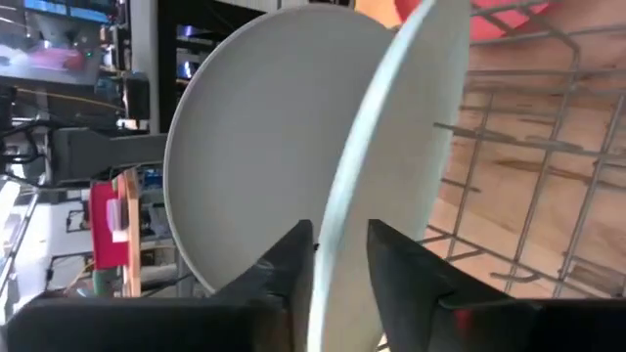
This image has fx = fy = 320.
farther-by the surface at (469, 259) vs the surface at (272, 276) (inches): 11
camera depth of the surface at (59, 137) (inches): 15
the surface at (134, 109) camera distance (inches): 34
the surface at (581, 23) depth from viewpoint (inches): 10
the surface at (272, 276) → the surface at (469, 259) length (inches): 13
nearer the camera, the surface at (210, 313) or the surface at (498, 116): surface at (210, 313)
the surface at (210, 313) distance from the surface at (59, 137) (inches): 18
